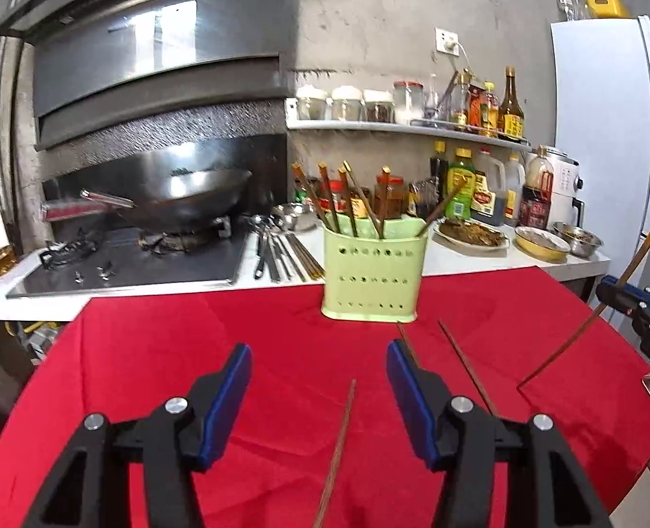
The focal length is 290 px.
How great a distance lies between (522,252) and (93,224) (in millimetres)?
1357

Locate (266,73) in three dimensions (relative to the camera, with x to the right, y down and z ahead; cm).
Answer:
(-15.7, -53.3, 68.4)

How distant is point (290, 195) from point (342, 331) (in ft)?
1.914

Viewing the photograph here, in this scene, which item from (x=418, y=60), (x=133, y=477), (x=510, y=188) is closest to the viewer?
(x=133, y=477)

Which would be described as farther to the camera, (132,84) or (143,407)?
(132,84)

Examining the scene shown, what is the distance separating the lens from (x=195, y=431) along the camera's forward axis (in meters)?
0.064

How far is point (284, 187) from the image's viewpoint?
86.5 cm

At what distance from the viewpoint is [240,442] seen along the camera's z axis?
0.775ft

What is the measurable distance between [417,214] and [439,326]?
0.542 meters

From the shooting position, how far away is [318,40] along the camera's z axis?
2.233ft

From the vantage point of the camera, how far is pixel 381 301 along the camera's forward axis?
40.8 centimetres

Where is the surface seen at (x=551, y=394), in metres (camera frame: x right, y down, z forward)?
(0.290, 0.160, 0.261)

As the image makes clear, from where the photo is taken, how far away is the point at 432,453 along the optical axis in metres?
0.060

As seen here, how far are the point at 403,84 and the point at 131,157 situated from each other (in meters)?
0.839

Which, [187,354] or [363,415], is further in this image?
[187,354]

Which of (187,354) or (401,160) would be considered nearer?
(187,354)

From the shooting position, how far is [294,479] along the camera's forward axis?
20.4cm

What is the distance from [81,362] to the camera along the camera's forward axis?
298 mm

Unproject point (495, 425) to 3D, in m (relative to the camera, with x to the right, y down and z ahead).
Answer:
(0.048, 0.044, 0.062)

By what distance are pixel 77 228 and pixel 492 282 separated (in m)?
1.276

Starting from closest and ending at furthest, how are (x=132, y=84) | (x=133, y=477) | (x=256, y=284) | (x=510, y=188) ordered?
(x=133, y=477), (x=256, y=284), (x=132, y=84), (x=510, y=188)

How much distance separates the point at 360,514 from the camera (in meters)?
0.172

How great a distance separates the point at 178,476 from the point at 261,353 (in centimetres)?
31.9
